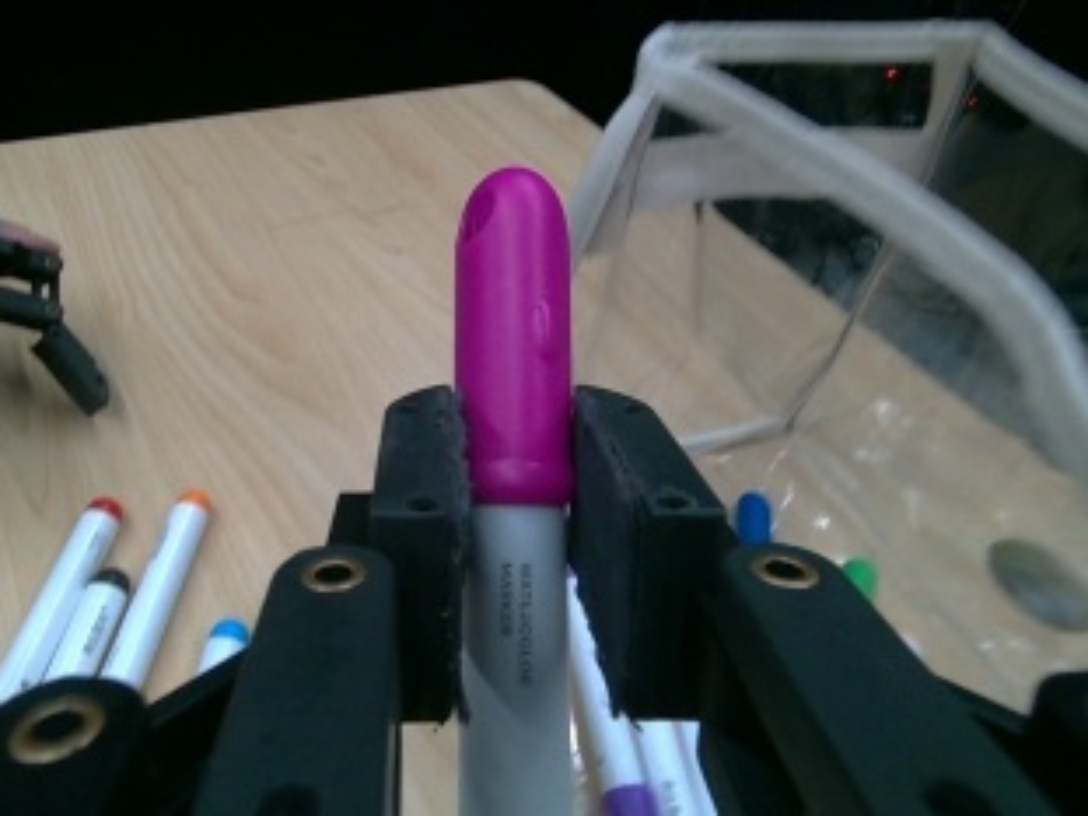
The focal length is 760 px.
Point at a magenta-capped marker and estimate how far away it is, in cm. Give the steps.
Location: (516, 383)
Endpoints: (456, 336), (568, 336)
Size in pixels = 568 - 456 = 112 px
Actual size ≈ 1.7 cm
Distance = focal length × actual size / size in pixels = 760 × 1.7 / 112 = 11.5 cm
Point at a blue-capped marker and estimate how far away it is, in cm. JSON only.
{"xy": [753, 509], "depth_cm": 34.1}
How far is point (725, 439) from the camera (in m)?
0.391
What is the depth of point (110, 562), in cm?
30.1
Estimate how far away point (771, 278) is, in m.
0.501
